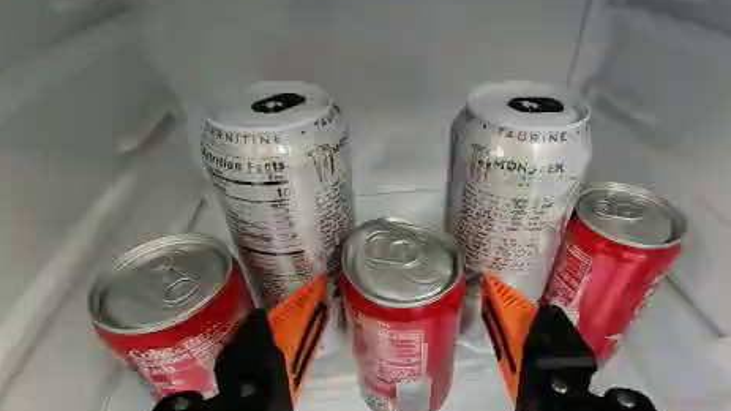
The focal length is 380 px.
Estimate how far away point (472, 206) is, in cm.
17.0
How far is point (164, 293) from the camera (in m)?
0.152
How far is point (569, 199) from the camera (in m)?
0.165
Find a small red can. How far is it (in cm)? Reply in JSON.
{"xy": [404, 340], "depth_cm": 16.2}
